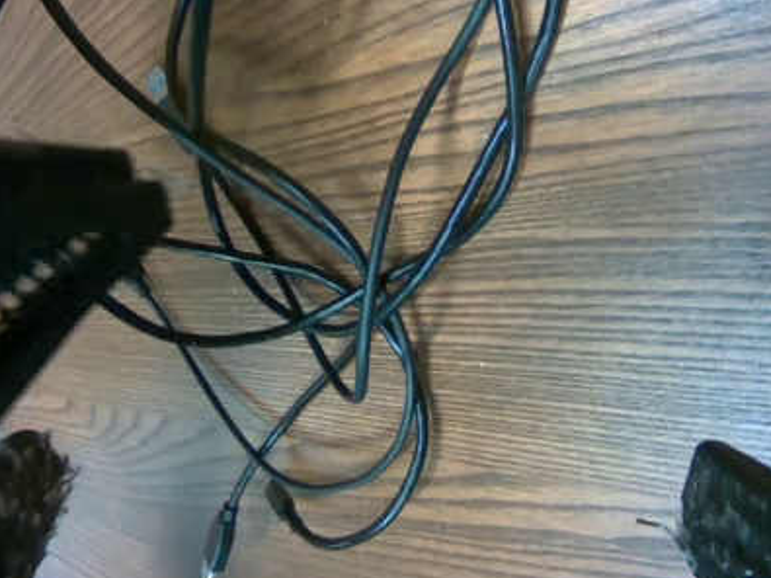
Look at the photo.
From the fingertips, the distance to the small plug seen at column 219, row 541 comes to 32.3 centimeters.
